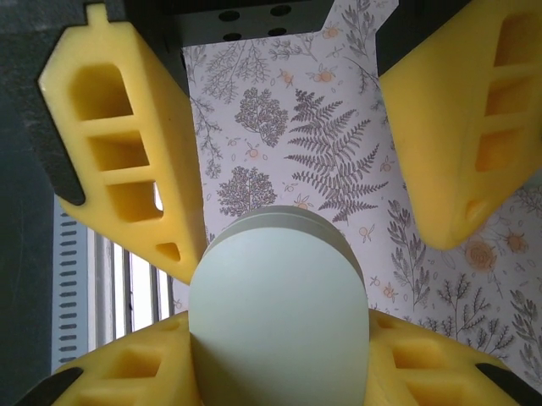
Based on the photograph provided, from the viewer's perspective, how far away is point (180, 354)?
2.67 inches

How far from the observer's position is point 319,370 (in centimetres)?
6.9

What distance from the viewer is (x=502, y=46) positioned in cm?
7.0

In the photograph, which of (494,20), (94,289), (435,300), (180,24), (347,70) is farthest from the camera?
(347,70)

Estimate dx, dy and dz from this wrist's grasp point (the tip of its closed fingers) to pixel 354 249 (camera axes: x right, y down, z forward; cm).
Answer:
(8.1, 1.2, 24.4)

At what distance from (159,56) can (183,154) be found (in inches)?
0.89

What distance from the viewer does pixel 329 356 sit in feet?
0.226

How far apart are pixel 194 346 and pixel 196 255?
2.1cm

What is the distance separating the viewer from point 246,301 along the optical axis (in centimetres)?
6.9

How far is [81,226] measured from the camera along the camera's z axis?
0.366 meters

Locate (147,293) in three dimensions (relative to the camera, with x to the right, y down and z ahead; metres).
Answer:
(-0.132, 0.095, 0.345)

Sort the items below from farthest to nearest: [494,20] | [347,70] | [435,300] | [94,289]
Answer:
[347,70], [94,289], [435,300], [494,20]

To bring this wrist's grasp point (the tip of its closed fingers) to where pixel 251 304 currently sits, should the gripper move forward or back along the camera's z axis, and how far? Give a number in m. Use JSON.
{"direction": "back", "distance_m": 0.024}

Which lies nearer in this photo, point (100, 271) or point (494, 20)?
point (494, 20)

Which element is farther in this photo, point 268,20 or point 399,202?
point 399,202

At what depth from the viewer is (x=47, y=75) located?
0.060m

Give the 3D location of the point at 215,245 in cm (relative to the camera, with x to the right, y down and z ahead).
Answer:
(-1.2, 0.9, 6.9)

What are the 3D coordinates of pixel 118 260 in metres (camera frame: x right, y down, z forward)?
(-0.167, 0.063, 0.354)

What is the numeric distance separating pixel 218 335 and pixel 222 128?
0.327 m

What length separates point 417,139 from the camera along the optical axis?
0.093 metres

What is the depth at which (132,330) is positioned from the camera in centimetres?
33.8

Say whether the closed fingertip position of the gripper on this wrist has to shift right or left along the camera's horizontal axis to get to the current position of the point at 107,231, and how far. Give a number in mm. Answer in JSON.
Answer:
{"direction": "left", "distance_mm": 39}

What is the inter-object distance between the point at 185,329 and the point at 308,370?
0.100 feet

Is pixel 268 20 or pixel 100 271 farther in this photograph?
pixel 100 271

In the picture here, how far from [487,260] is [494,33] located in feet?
1.061

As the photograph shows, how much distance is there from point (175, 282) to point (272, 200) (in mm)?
133

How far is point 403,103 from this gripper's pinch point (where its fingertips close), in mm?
75
